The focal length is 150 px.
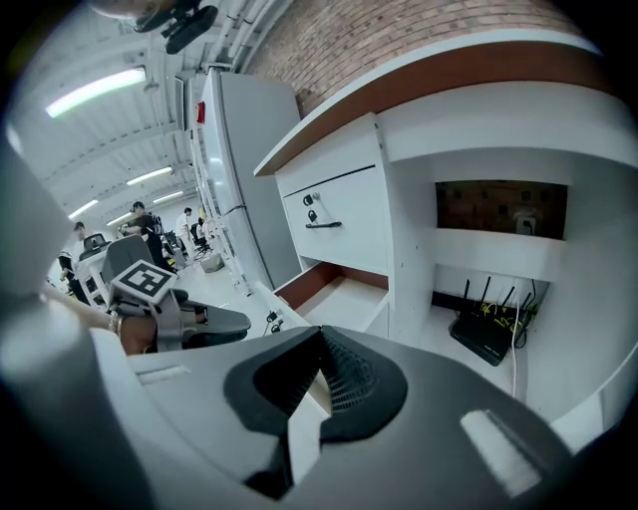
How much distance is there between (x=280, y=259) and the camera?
2.642 feet

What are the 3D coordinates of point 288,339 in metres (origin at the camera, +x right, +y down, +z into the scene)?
(-0.020, 0.053, 0.081)

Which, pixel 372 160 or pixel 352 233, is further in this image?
pixel 352 233

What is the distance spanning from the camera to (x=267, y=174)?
1.297 ft

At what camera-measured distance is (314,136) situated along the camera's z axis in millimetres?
225

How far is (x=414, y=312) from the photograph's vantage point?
387 mm

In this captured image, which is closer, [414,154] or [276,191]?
[414,154]

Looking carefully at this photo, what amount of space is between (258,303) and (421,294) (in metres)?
1.034

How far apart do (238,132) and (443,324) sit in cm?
130.5

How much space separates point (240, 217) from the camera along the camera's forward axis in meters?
0.640

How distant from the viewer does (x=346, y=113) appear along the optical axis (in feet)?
0.527

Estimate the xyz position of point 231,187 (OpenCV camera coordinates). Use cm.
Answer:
(-40.5, -28.5, 59.1)

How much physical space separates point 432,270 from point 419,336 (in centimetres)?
28.8

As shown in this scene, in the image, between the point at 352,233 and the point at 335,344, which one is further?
the point at 352,233

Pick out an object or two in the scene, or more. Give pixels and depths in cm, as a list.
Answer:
- black bar handle [334,224]: 29.0 cm
- white desk drawer [343,294]: 48.6 cm

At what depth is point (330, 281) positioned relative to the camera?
551 mm

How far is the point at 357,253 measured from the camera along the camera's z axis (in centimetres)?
29.0

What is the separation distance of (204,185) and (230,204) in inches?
23.05
